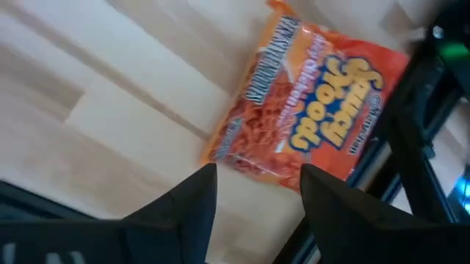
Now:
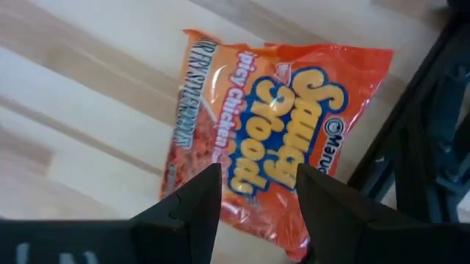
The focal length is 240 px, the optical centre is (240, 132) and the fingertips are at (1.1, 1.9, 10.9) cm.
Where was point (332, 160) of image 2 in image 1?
[370, 126]
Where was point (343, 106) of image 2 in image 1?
[382, 87]
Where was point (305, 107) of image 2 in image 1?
[360, 83]
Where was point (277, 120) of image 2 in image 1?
[340, 89]
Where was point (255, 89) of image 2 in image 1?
[325, 63]
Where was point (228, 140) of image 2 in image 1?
[298, 100]
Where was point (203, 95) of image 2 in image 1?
[285, 59]
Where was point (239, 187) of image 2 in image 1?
[298, 143]
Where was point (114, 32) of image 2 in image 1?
out of view
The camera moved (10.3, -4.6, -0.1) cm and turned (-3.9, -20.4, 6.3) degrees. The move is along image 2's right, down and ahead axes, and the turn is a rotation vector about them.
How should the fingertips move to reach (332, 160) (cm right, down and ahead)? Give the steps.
Same point in image 1: (370, 126)
Lens distortion: small
Without the rotation = (370, 126) rotated by (3.9, 20.4, -6.3) degrees = (513, 80)
Disparity in x = 513 - 332 = 181 px
Pixels from centre = 513 - 240 = 273 px
Depth = (focal length · move right - pixels from centre · move ahead) / disparity = (240 · 10.3 - 273 · (-0.1)) / 181 = (2472 - (-27.3)) / 181 = 2499.3 / 181 = 13.8 cm
Right of the camera = (x - centre x) · depth / focal length = (332 - 240) · 13.8 / 240 = 5.3 cm
Down from the camera = (y - centre y) · depth / focal length = (160 - 132) · 13.8 / 240 = 1.6 cm
From the fingertips = (right, down, depth) - fingertips = (5.3, 1.6, 13.8) - (1.1, 1.9, 10.9) = (4.2, -0.3, 2.9) cm
Between the fingers? no
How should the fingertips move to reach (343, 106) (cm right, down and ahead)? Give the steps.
Same point in image 1: (382, 87)
Lens distortion: small
Without the rotation = (382, 87) rotated by (3.9, 20.4, -6.3) degrees = (532, 22)
Disparity in x = 532 - 343 = 189 px
Pixels from centre = 532 - 240 = 292 px
Depth = (focal length · move right - pixels from centre · move ahead) / disparity = (240 · 10.3 - 292 · (-0.1)) / 189 = (2472 - (-29.2)) / 189 = 2501.2 / 189 = 13.2 cm
Right of the camera = (x - centre x) · depth / focal length = (343 - 240) · 13.2 / 240 = 5.7 cm
Down from the camera = (y - centre y) · depth / focal length = (106 - 132) · 13.2 / 240 = -1.4 cm
From the fingertips = (right, down, depth) - fingertips = (5.7, -1.4, 13.2) - (1.1, 1.9, 10.9) = (4.6, -3.3, 2.3) cm
Between the fingers? no
